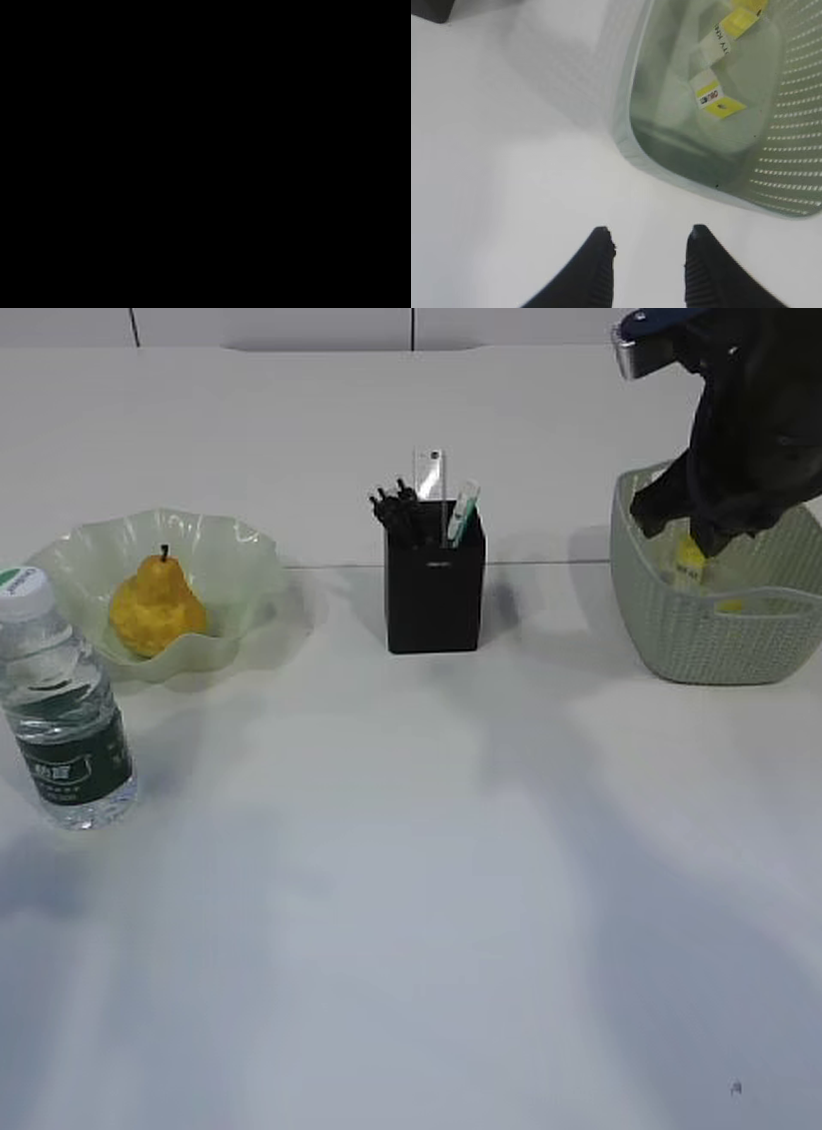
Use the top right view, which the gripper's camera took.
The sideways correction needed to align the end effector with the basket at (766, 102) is 105 mm to the right.
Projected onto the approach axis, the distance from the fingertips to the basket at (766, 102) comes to 211 mm.
